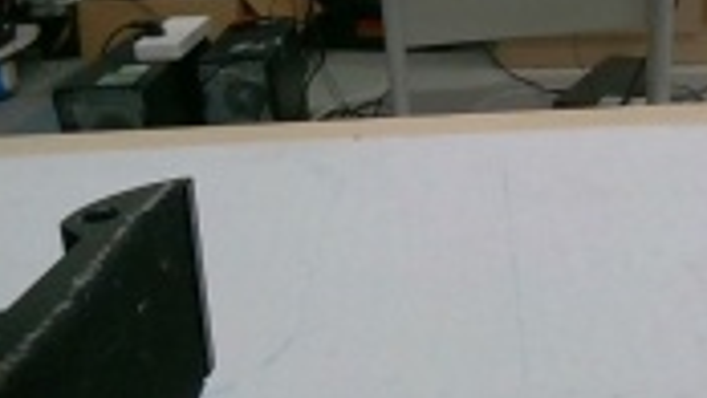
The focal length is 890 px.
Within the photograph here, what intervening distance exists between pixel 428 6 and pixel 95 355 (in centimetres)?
195.0

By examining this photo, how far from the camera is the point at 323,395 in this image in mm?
256

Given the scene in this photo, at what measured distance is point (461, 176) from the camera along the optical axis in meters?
0.386

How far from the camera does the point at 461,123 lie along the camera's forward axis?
45.0 centimetres

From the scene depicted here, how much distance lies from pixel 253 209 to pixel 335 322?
101 millimetres

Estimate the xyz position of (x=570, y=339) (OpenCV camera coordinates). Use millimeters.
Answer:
(67, 43, 265)

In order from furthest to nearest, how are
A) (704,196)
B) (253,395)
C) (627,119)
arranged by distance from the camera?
(627,119)
(704,196)
(253,395)

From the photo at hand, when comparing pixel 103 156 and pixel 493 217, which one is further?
pixel 103 156

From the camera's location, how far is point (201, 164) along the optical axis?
1.408 ft

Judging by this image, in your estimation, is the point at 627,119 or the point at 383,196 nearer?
the point at 383,196

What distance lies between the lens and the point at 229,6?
2637 millimetres

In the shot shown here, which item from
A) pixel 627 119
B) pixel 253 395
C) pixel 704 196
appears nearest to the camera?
pixel 253 395

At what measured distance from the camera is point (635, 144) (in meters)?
0.397

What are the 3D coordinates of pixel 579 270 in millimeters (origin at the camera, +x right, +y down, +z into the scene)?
(79, 25, 300)

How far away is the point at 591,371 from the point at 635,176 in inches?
5.55

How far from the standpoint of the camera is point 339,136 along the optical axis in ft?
1.474

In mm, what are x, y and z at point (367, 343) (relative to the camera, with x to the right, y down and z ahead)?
(5, 45, 277)

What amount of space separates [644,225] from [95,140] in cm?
29.0

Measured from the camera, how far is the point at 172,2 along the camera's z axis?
8.760 ft

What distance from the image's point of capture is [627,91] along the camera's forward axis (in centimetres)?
228.7

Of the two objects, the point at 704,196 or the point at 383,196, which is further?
the point at 383,196

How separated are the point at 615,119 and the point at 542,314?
0.186 meters

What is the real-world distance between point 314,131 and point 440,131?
6.5 cm
